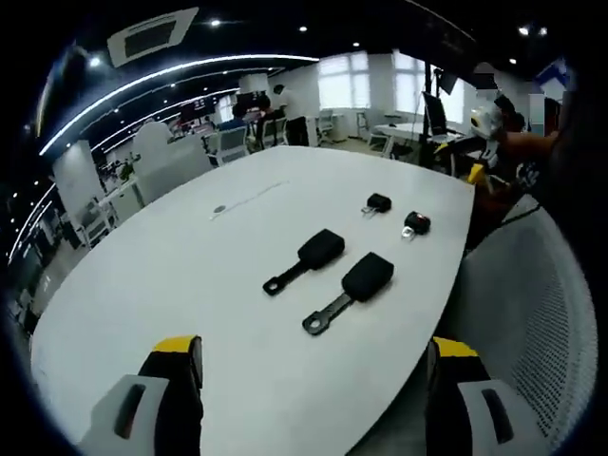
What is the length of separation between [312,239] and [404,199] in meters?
0.269

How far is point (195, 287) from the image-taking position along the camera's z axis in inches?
12.43

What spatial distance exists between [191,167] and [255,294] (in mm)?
1115

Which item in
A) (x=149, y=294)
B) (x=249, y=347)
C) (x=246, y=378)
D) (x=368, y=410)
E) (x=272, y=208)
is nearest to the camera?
(x=368, y=410)

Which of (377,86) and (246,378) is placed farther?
(377,86)

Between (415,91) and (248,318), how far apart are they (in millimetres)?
4202

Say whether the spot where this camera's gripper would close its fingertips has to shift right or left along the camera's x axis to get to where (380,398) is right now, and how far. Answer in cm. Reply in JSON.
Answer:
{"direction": "right", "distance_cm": 7.3}

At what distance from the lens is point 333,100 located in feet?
11.720

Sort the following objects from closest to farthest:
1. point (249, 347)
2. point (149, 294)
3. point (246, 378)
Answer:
1. point (246, 378)
2. point (249, 347)
3. point (149, 294)

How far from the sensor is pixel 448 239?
0.333m

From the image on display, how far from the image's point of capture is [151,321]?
0.857 ft

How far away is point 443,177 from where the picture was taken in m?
0.536

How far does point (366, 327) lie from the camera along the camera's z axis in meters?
0.240

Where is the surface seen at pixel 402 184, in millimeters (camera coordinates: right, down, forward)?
(248, -160, 506)

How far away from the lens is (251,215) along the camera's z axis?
0.462 metres

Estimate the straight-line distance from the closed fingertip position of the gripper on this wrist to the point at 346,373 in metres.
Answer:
0.131

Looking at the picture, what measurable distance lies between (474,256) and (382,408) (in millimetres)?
292

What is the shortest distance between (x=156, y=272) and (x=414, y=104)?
13.713ft

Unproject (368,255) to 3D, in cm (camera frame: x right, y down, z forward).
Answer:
(8.3, 1.9, 29.4)

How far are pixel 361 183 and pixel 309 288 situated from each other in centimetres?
34.7

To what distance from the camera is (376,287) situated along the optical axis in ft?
0.880

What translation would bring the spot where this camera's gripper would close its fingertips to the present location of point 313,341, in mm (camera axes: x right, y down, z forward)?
(-3, 67, 119)

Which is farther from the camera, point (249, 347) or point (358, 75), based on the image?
point (358, 75)

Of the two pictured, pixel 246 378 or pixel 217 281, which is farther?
pixel 217 281

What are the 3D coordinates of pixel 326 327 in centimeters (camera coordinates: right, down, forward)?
(1.7, 11.0, 24.6)

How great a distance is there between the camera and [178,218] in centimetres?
50.7

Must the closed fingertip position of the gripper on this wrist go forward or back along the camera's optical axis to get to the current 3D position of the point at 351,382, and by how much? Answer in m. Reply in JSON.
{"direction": "forward", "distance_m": 0.074}
